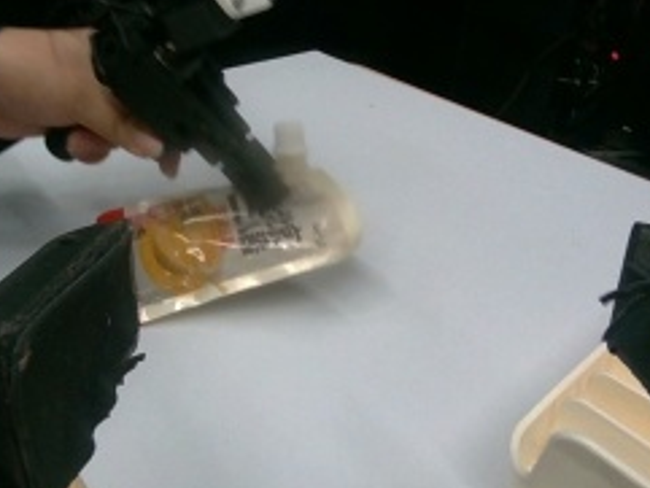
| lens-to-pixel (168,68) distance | 0.310 meters |
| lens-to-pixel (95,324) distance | 0.079 meters |
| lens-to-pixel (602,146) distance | 2.026 meters |
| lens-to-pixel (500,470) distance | 0.268 meters |
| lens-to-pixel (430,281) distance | 0.380 meters |
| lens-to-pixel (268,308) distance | 0.349 meters |
